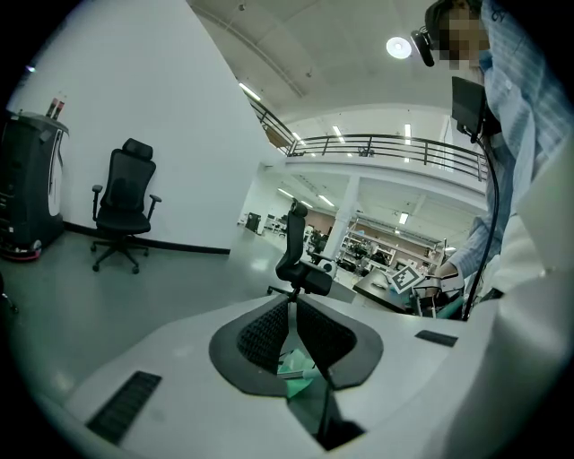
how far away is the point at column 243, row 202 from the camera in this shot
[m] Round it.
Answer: 2.08 metres
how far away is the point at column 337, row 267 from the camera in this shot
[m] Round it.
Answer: 2.57 metres
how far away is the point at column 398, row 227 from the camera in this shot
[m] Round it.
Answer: 3.01 metres
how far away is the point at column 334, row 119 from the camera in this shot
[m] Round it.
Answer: 4.76 metres
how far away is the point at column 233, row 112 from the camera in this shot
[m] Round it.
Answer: 1.43 metres
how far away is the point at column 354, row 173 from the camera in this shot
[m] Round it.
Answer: 2.75 metres
